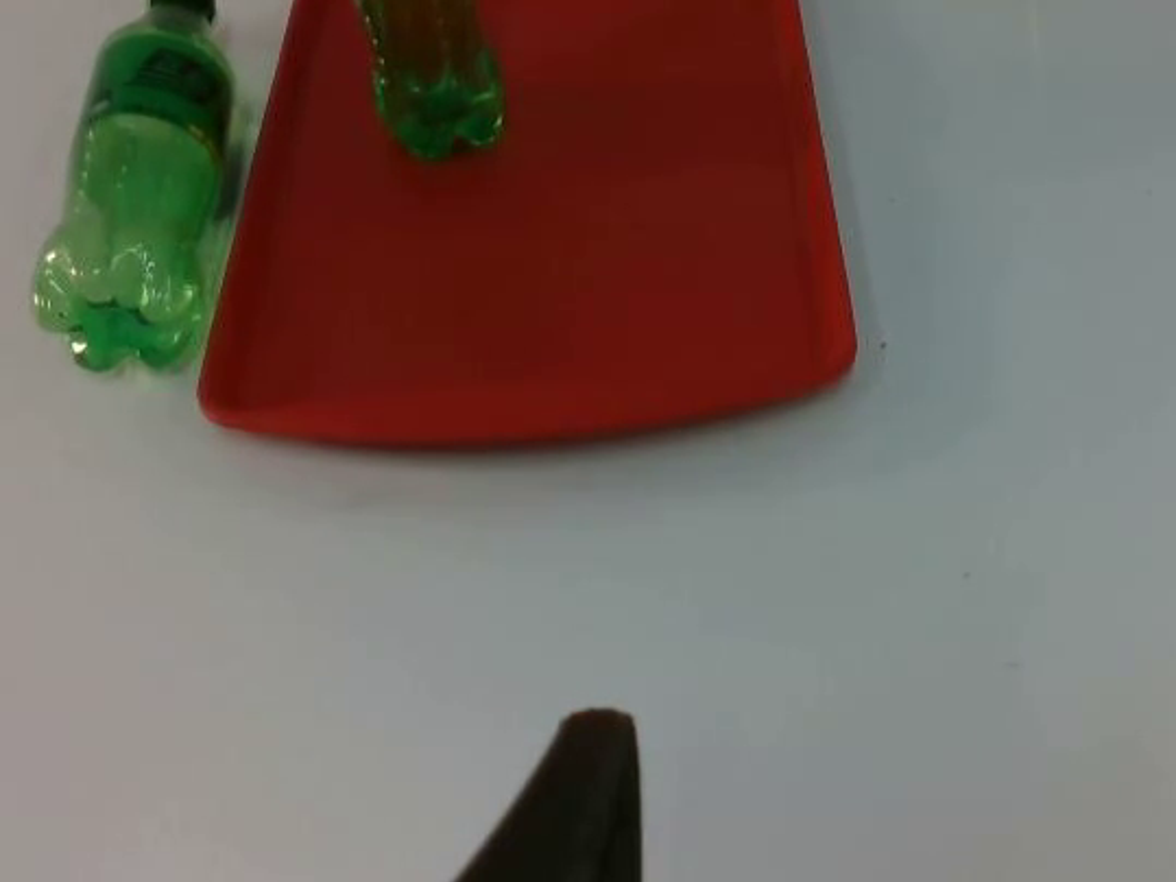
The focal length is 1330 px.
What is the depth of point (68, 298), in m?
0.512
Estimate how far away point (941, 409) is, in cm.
50.4
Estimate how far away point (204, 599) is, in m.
0.466
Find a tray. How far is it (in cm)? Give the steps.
Position in the image: (609, 243)
Edge pixels: (249, 182), (822, 143)
Size in the image = sqrt((822 - 249)^2 + (182 - 143)^2) = 574 px
True size: about 25.5 cm
Depth = focal length * true size / size in the image = 1330 * 25.5 / 574 = 59.1 cm
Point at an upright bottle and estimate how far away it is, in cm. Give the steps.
Position in the image: (426, 7)
Edge pixels: (362, 20), (476, 0)
Size in the image = sqrt((476 - 362)^2 + (20 - 0)^2) = 116 px
True size: about 4.8 cm
Depth = focal length * true size / size in the image = 1330 * 4.8 / 116 = 55.0 cm
